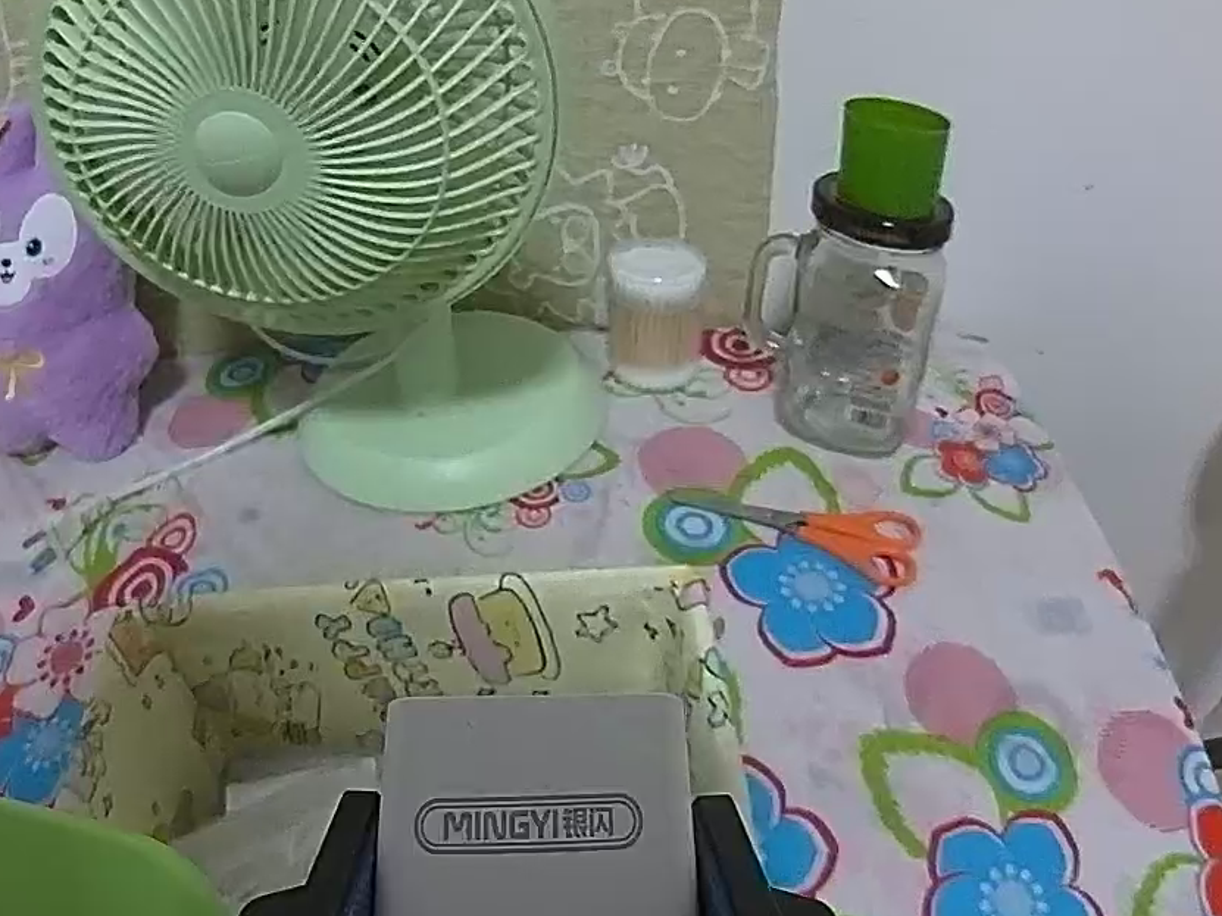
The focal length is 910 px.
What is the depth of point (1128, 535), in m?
0.710
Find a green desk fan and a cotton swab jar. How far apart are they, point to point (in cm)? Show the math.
Green desk fan: pixel (294, 53), depth ≈ 25.0 cm
Cotton swab jar: pixel (655, 278), depth ≈ 46.9 cm
Gap across the image ≈ 14.3 cm
Depth gap = 46.9 - 25.0 = 21.9 cm
Total distance = √(gap across the image² + depth gap²) = √(14.3² + 21.9²) = 26.2 cm
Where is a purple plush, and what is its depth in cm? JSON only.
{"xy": [66, 352], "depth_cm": 46.1}
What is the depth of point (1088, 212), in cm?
49.4
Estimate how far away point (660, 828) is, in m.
0.104
